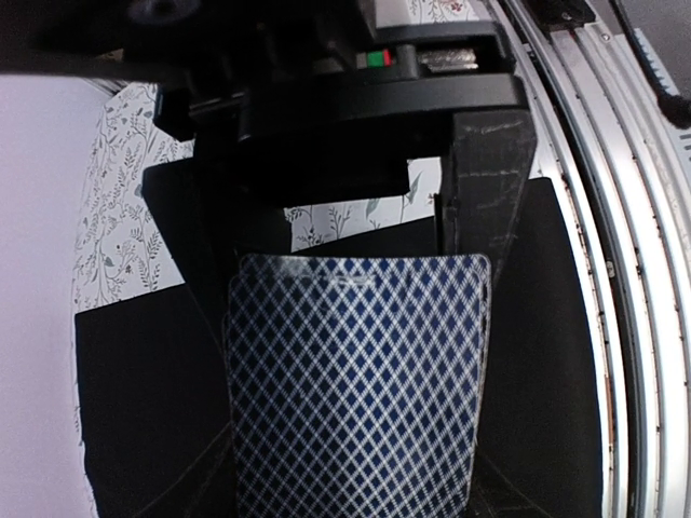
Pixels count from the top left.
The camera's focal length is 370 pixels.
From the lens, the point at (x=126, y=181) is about 509 mm away.
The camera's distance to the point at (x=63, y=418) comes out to 445 mm.
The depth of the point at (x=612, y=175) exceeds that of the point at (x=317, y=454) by 182 mm.
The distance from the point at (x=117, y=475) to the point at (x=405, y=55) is 597 mm.
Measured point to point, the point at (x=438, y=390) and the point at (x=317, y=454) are 29 mm apart.
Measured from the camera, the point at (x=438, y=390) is 68 mm away.
